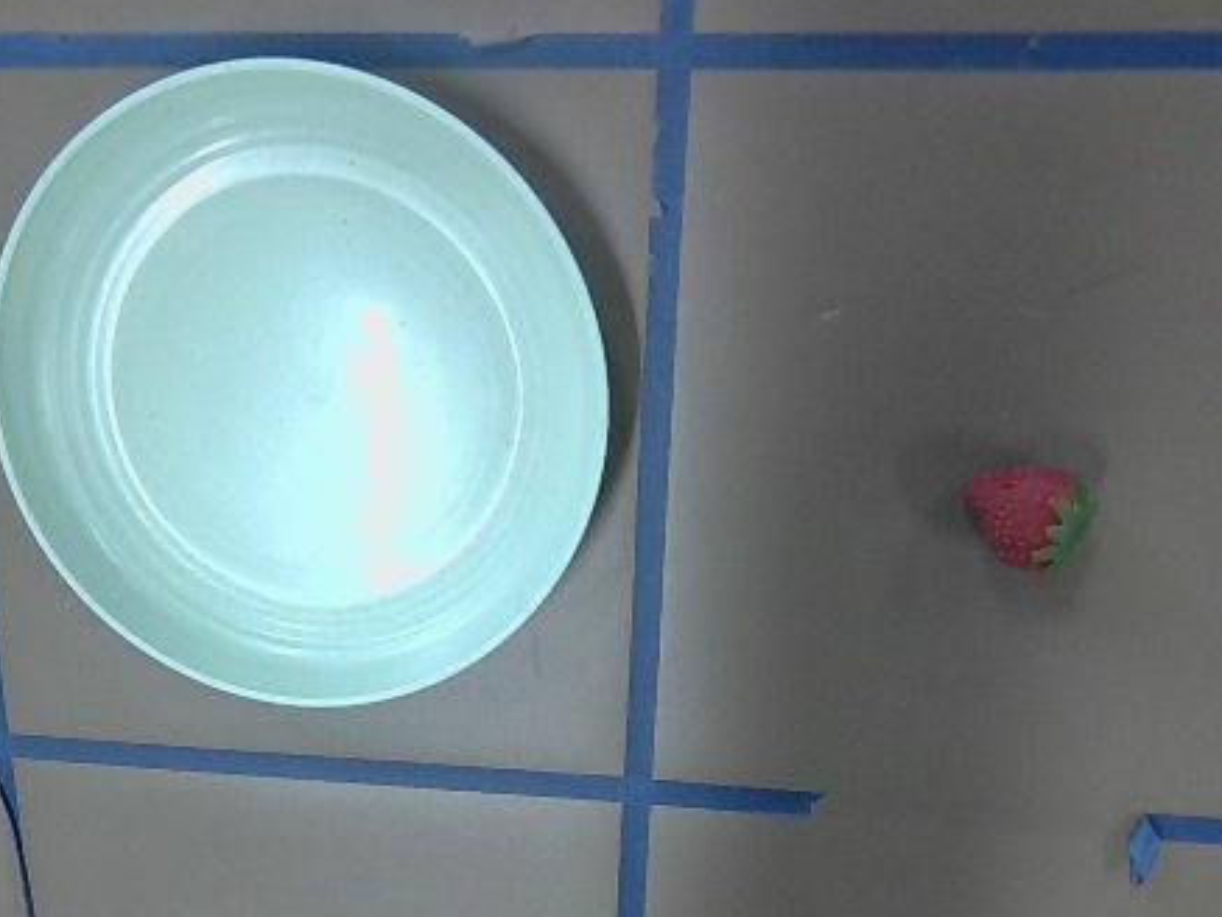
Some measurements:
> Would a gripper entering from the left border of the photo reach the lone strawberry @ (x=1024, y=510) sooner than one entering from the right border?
no
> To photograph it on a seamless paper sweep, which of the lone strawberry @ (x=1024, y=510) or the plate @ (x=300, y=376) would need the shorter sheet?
the lone strawberry
